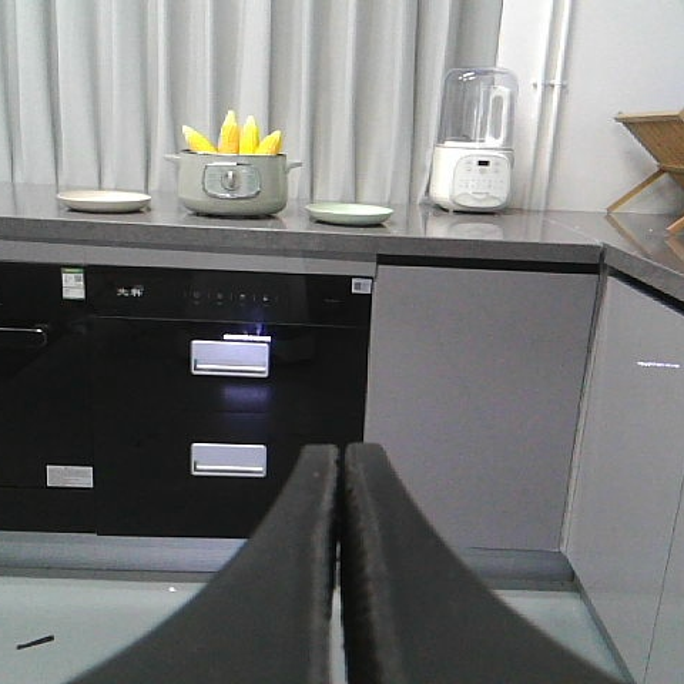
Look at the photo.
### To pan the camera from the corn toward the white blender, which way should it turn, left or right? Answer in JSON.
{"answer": "right"}

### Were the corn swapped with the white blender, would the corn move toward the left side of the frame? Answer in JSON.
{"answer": "no"}

